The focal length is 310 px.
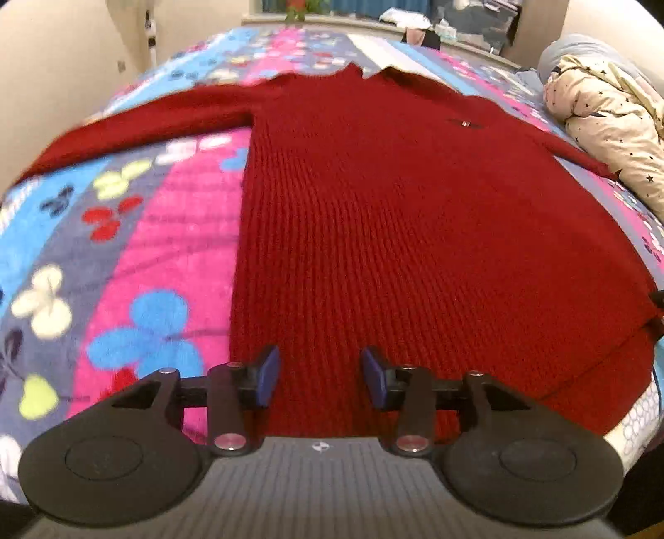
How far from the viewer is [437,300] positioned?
0.601 ft

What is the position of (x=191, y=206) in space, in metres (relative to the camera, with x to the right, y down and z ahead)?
(-0.108, -0.059, 0.234)

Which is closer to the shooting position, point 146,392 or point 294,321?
point 146,392

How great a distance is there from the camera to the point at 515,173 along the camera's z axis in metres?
0.326

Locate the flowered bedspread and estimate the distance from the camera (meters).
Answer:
[137,257], 0.195 meters

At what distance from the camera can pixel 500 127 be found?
432 mm

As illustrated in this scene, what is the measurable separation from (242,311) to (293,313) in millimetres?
27

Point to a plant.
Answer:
(302, 6)

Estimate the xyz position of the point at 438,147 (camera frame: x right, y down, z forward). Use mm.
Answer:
(138, -157, 330)

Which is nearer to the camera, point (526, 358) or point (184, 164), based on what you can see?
point (526, 358)

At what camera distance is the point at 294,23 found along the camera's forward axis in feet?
4.682

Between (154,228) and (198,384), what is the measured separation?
0.565 feet

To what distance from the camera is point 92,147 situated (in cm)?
27.6

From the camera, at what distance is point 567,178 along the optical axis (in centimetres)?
35.7

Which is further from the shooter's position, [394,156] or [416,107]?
[416,107]

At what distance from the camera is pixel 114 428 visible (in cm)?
5.4

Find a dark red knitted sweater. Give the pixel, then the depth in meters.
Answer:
(394, 216), 0.233 meters

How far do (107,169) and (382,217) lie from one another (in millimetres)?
298

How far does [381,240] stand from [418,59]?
1.054 m

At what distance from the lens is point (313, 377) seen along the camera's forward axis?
5.62 inches
